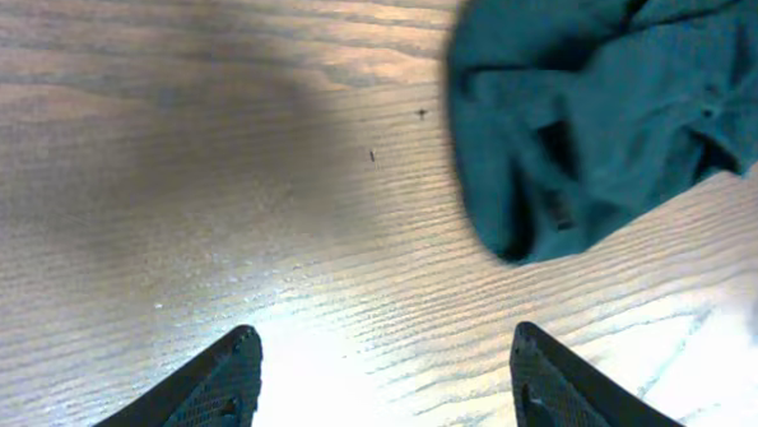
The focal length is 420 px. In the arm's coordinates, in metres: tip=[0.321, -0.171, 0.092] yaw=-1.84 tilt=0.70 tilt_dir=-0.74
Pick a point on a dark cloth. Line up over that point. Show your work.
Dark cloth: at (613, 64)
Where the gripper would land: (293, 303)
Gap right in the image ≈ 0.198 m
Gap up in the image ≈ 0.149 m
Image right, in the arm's axes = (cos(yaw), sin(yaw)) = (cos(-1.84), sin(-1.84)) = (-0.266, -0.964)
Image up, in the arm's axes = (-sin(yaw), cos(yaw)) = (0.964, -0.266)
Move = gap right · image right + gap up · image up = 0.198 · (-0.266, -0.964) + 0.149 · (0.964, -0.266) = (0.091, -0.231) m
Target = tip + move = (0.321, -0.171) + (0.091, -0.231) = (0.412, -0.402) m
Distance to move = √(0.091² + (-0.231)²) = 0.248 m
Lined up to begin with (within 0.02 m)? 0.248 ≥ 0.02, so no
